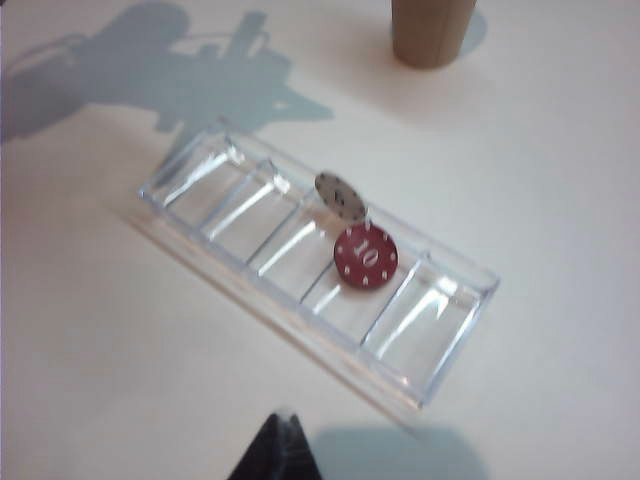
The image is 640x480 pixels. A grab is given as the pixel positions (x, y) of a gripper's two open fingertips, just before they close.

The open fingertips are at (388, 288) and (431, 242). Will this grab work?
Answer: No

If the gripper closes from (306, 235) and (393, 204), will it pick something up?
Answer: Yes

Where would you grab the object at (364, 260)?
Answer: [[308, 301], [388, 195]]

